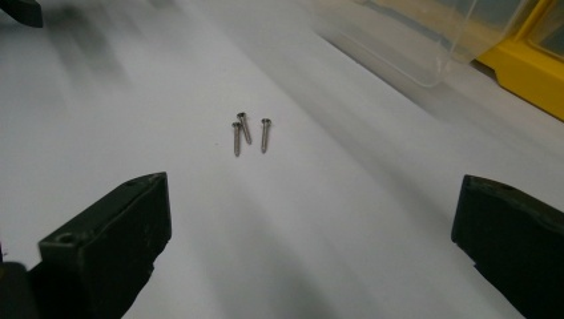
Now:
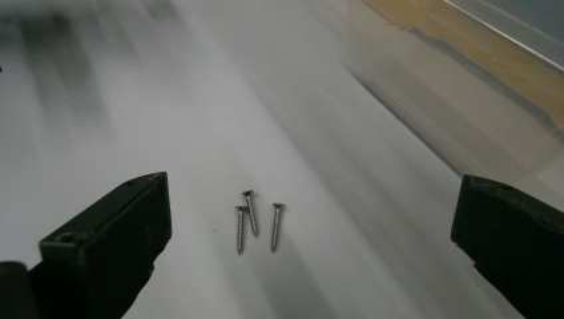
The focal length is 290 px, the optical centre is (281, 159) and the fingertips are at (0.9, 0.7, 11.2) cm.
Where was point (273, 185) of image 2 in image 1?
[261, 108]
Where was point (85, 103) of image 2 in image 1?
[103, 64]
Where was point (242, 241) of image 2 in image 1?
[239, 147]
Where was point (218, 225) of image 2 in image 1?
[219, 139]
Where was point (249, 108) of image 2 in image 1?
[239, 61]
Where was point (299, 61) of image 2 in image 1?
[278, 29]
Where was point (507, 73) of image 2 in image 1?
[437, 22]
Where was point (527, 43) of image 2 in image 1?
out of view
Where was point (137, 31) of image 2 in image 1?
[142, 16]
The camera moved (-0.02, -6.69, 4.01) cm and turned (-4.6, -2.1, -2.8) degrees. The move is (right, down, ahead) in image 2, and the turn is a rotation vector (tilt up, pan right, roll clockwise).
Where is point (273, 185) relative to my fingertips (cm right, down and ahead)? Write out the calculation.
In image 1: (261, 108)
Lens distortion: small
Corrected for the turn = (261, 108) rotated by (4.6, 2.1, 2.8) degrees = (275, 83)
Parallax in y = 83 - 185 = -102 px
Pixels from centre = 83 - 159 = -76 px
Depth = (focal length * move down - pixels from centre * move ahead) / parallax = (290 * (-6.69) - (-76) * 4.01) / (-102) = (-1940.1 - (-304.76)) / (-102) = -1635.34 / (-102) = 16.0 cm
Right of the camera = (x - centre x) * depth / focal length = (273 - 281) * 16.0 / 290 = -0.4 cm
Down from the camera = (y - centre y) * depth / focal length = (185 - 159) * 16.0 / 290 = 1.4 cm
Offset = (right, down, depth) - fingertips = (-0.4, 1.4, 16.0) - (0.9, 0.7, 11.2) = (-1.3, 0.7, 4.8) cm
Between the fingers? no
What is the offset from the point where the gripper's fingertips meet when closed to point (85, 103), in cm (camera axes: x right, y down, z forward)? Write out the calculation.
In image 1: (103, 64)
Lens distortion: small
Corrected for the turn = (103, 64) rotated by (4.6, 2.1, 2.8) degrees = (118, 31)
Parallax in y = 31 - 103 = -72 px
Pixels from centre = 31 - 159 = -128 px
Depth = (focal length * move down - pixels from centre * move ahead) / parallax = (290 * (-6.69) - (-128) * 4.01) / (-72) = (-1940.1 - (-513.28)) / (-72) = -1426.82 / (-72) = 19.8 cm
Right of the camera ~ -13.5 cm
Down from the camera ~ -3.9 cm
Offset = (right, down, depth) - fingertips = (-13.5, -3.9, 19.8) - (0.9, 0.7, 11.2) = (-14.4, -4.6, 8.6) cm
Between the fingers? no
